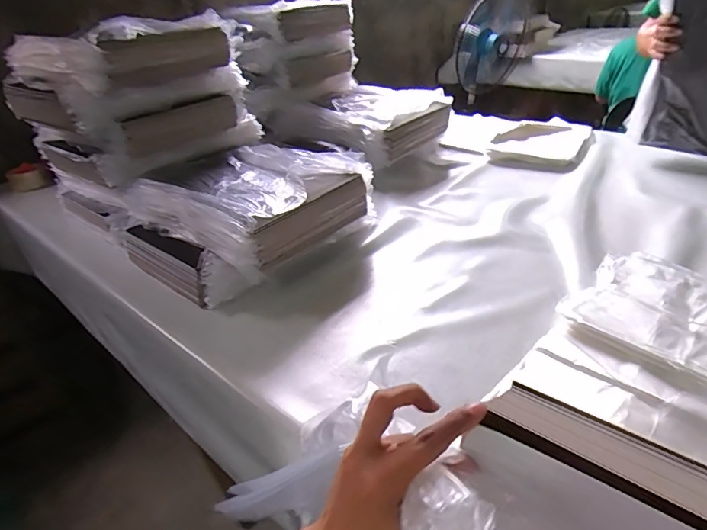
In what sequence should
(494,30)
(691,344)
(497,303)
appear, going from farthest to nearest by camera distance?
(494,30) > (497,303) > (691,344)

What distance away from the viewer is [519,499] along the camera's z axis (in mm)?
277

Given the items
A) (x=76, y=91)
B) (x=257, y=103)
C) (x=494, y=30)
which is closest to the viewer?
(x=76, y=91)

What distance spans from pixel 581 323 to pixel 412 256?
314mm

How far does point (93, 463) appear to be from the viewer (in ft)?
4.49

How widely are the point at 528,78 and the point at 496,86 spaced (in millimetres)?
156

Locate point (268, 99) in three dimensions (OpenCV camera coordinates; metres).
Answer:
(-0.236, -0.462, 1.287)

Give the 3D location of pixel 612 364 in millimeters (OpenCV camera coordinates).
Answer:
(305, 117, 554)

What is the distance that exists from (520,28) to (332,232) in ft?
6.19

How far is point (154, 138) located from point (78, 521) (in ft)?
3.57

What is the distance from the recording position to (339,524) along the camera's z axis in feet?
0.99

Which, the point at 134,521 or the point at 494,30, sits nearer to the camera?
the point at 134,521

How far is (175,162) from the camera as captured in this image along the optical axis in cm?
96.7

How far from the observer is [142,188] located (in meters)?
0.83

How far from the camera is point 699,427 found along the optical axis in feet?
1.54

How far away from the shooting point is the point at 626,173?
3.326 feet

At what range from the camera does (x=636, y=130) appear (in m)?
1.06

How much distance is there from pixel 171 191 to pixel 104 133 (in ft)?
0.56

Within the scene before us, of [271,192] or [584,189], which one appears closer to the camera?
[271,192]

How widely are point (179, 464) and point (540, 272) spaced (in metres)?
1.22

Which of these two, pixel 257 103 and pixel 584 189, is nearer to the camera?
pixel 584 189

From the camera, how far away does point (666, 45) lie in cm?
95.5

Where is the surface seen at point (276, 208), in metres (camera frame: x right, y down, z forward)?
(-0.121, -0.089, 0.727)
